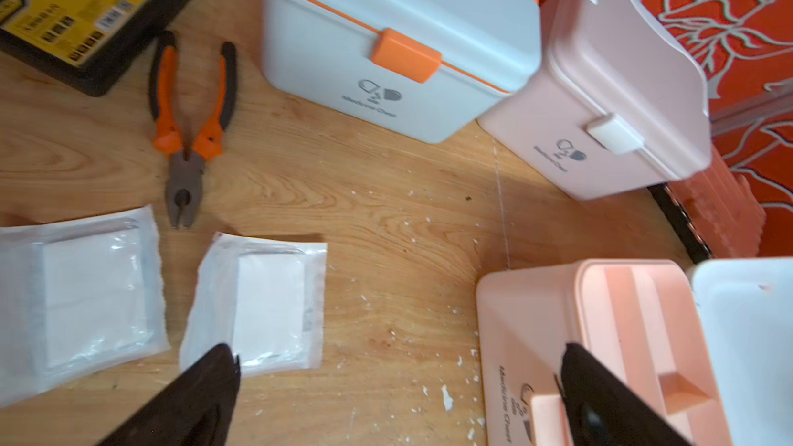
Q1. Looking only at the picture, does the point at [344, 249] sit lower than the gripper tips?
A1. no

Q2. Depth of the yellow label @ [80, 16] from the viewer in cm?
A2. 24.0 cm

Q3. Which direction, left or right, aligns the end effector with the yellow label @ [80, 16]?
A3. left

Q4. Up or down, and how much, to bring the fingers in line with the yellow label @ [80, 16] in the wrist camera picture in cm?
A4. 8.0 cm up

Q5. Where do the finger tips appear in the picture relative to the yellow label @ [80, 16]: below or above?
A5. below

